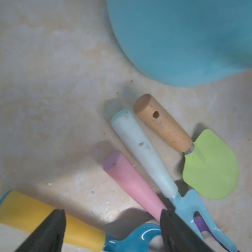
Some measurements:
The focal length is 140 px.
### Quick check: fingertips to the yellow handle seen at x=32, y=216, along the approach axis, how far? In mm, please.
15 millimeters

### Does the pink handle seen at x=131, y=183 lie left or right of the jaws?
Right

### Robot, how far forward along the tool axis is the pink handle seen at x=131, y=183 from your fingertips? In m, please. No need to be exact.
0.04 meters

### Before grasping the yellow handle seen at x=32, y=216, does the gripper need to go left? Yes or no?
Yes

